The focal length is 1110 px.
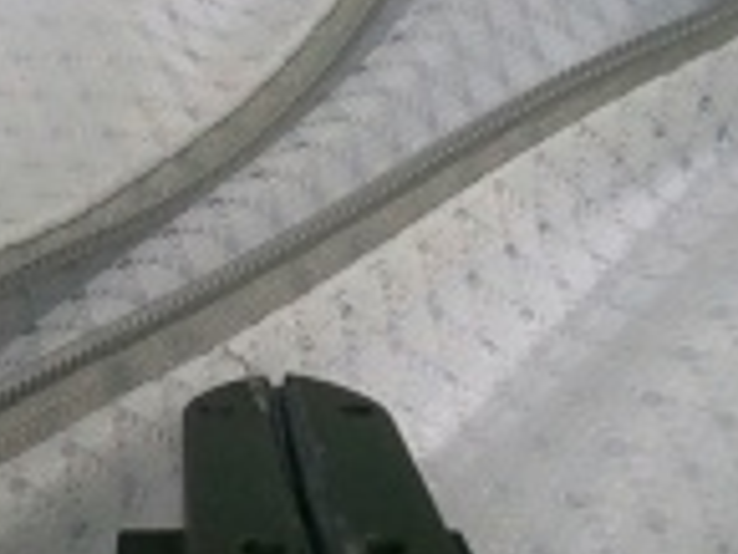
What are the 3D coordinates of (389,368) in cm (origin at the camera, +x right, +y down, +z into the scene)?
(0.2, 0.9, 11.0)

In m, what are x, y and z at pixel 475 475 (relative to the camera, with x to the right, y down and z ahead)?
(0.009, 0.018, 0.103)

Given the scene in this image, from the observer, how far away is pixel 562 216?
14.1 centimetres

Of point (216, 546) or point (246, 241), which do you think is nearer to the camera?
point (216, 546)

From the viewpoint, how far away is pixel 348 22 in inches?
5.89

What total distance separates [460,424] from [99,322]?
37 mm

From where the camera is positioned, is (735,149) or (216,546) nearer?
(216,546)

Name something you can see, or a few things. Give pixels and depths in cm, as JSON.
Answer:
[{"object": "zipper", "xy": [104, 348], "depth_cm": 10.0}]

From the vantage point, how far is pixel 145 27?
150 mm

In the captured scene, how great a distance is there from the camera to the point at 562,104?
0.467 feet

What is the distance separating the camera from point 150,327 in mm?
102

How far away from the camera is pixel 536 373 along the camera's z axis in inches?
4.58

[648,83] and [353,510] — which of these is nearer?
[353,510]

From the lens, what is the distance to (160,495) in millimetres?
95

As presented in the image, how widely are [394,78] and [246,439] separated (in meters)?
0.067

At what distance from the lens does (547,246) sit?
0.139 metres

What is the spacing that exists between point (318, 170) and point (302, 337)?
0.032 metres

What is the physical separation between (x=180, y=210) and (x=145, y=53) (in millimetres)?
29
